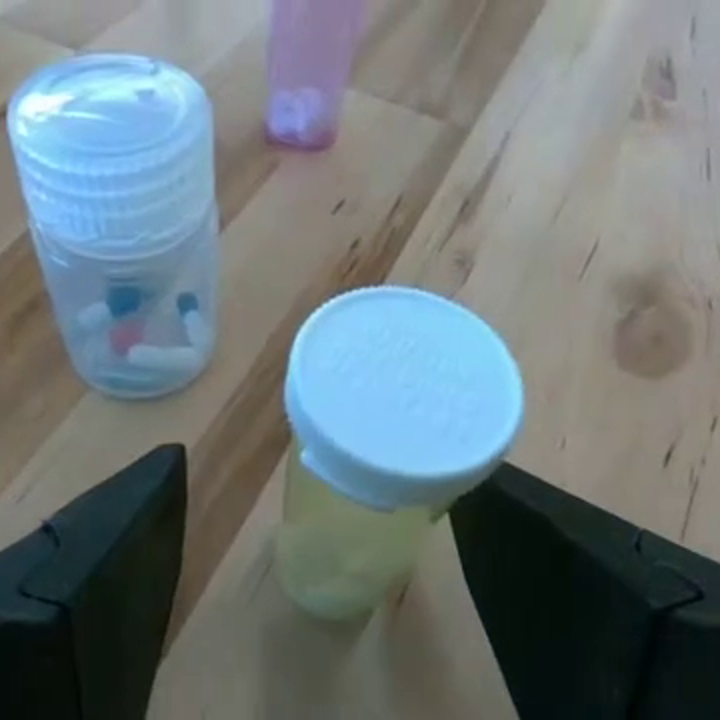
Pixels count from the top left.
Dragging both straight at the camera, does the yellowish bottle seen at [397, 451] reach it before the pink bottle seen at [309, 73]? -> Yes
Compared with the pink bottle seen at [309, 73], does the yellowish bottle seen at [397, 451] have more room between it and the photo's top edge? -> Yes
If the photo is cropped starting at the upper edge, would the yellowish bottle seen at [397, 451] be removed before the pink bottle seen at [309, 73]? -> No
